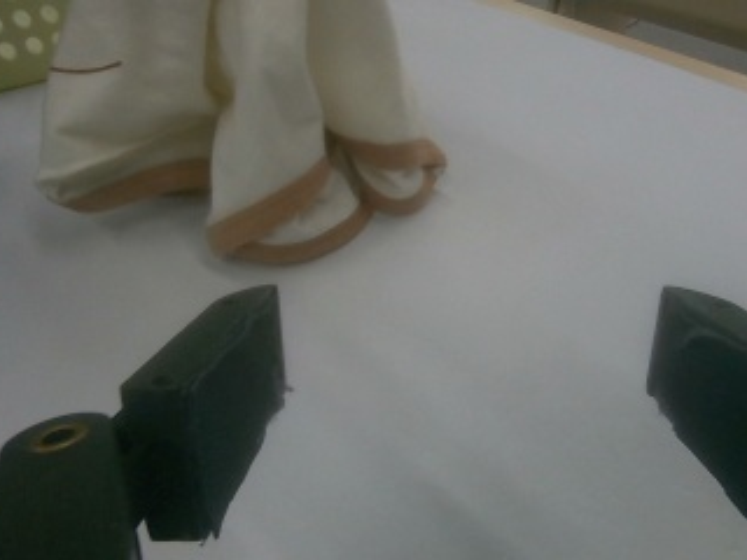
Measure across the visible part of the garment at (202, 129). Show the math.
Real span ≈ 14.6 cm
Edge pixels: (45, 129), (421, 129)
Span in pixels = 421 − 45 = 376 px
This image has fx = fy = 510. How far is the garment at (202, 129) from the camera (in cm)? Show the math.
Depth = focal length × real span ÷ span in pixels = 510 × 14.6 ÷ 376 = 19.8 cm
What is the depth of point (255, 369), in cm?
8.5
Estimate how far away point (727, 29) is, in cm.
141.6
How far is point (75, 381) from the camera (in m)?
0.17
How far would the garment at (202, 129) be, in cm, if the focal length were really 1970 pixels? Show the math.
Depth = focal length × real span ÷ span in pixels = 1970 × 14.6 ÷ 376 = 76.5 cm
